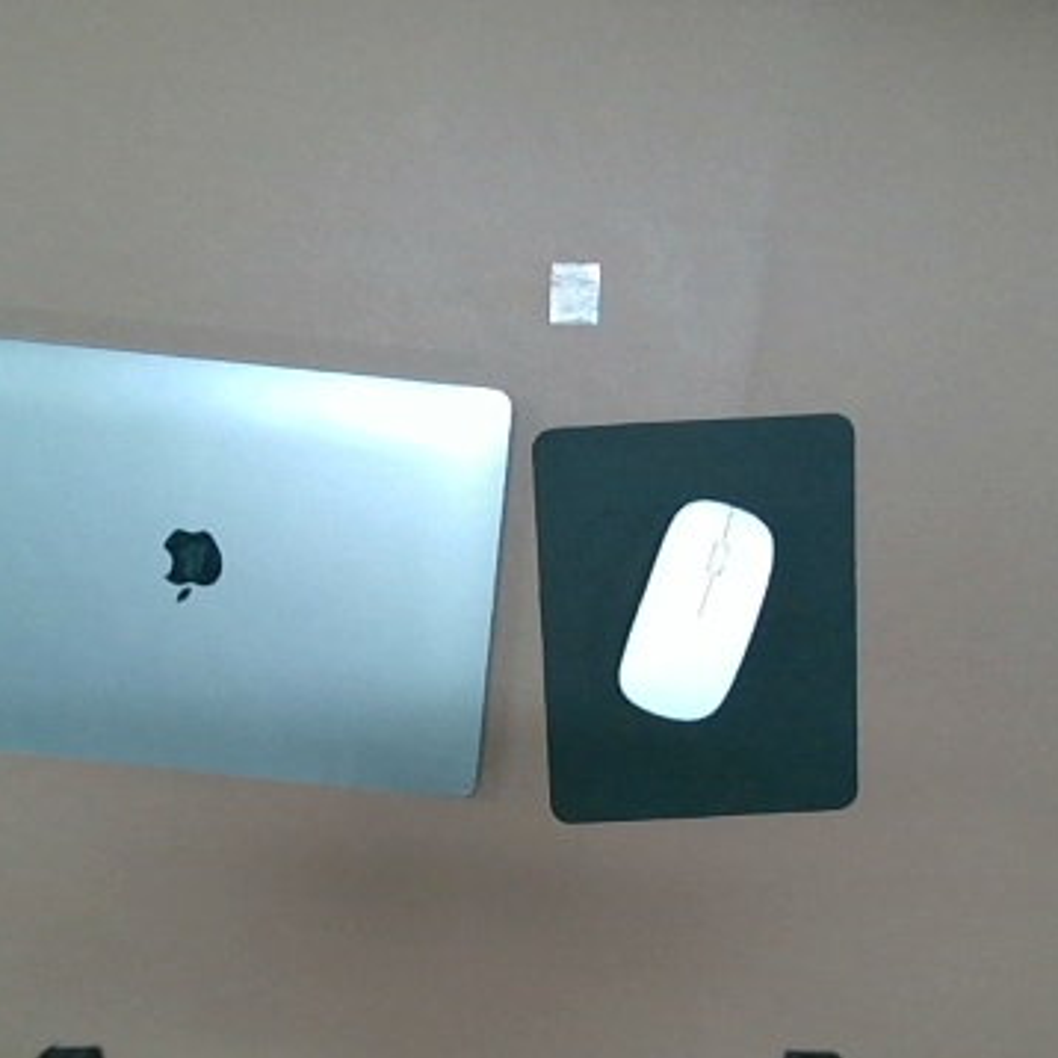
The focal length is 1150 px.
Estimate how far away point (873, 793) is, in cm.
60.8
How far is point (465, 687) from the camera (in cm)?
59.3
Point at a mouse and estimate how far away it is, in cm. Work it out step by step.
Location: (701, 601)
Edges: (661, 717), (734, 508)
Span in the image = sqrt((734 - 661)**2 + (717 - 508)**2) = 221 px
Real span ~ 11.4 cm
Distance = focal length * real span / span in the image = 1150 * 11.4 / 221 = 59.3 cm
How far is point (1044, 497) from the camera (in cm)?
58.3
